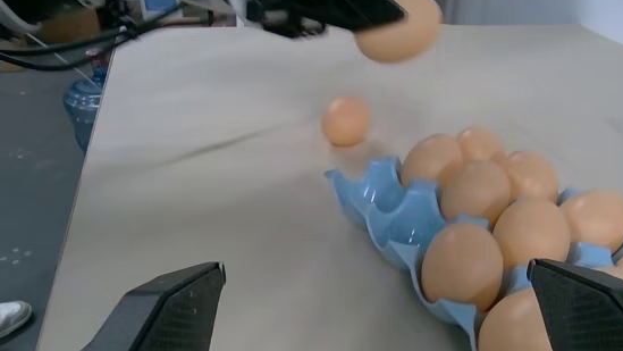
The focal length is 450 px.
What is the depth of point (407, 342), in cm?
23.6
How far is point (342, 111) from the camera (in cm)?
37.9
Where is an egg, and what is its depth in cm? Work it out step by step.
Position in the image: (462, 258)
Edge pixels: (424, 257), (502, 271)
Apparent size = √((502 - 424)² + (271 - 257)²) = 79 px
True size ≈ 4.0 cm
Distance from the camera = focal length × true size / apparent size = 450 × 4.0 / 79 = 22.8 cm
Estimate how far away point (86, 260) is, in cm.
26.5
